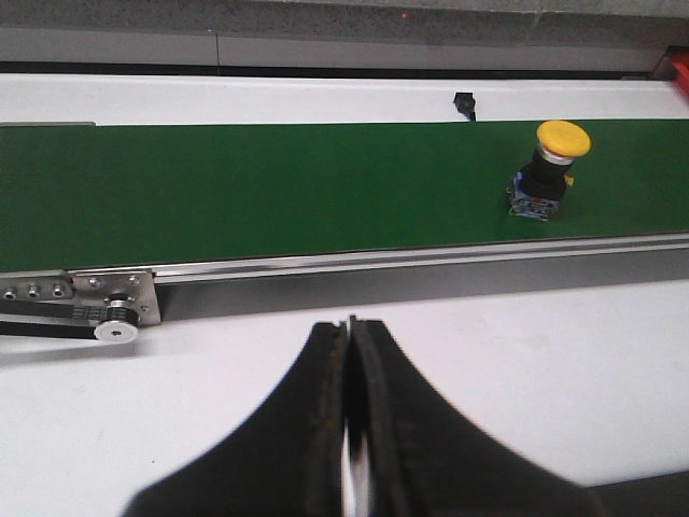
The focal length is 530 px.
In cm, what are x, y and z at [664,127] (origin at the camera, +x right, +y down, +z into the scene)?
(31.8, -10.7, 53.1)

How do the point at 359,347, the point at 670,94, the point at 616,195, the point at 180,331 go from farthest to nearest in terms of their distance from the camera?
the point at 670,94 → the point at 616,195 → the point at 180,331 → the point at 359,347

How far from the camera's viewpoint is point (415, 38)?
61.9 cm

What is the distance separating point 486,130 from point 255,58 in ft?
0.94

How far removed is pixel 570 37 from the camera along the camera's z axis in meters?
0.65

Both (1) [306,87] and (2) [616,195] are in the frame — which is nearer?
(2) [616,195]

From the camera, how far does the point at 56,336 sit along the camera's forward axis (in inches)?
14.03

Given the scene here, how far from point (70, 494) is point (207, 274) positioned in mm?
155

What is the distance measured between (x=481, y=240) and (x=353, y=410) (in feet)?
1.03

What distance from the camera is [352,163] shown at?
0.45 metres

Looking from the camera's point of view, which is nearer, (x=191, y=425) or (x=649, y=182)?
(x=191, y=425)

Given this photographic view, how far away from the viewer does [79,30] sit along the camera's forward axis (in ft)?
1.84

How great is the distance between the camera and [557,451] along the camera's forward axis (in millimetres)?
374

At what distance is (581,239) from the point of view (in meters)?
0.42

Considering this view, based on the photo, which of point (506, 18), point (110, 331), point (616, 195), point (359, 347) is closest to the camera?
point (359, 347)

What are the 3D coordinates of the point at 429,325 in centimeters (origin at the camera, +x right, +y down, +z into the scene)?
(6.8, 7.4, 43.1)

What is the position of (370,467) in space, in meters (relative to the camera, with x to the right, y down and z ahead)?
(0.004, 0.034, 0.077)

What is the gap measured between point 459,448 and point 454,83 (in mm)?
654

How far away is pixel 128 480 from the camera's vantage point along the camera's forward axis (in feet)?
1.09

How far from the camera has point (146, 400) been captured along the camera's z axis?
365 millimetres

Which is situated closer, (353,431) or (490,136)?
(353,431)

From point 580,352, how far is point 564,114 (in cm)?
34.1

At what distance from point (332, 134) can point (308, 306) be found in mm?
153
